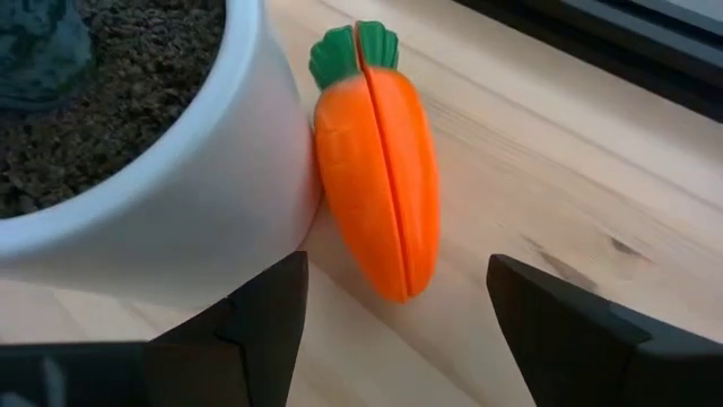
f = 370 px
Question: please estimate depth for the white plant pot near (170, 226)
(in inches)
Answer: 2.7

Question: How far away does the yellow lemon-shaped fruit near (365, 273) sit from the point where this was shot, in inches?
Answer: Not in frame.

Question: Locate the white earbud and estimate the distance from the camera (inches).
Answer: No white earbud visible.

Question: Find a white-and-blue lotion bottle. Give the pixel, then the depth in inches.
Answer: White-and-blue lotion bottle not visible.

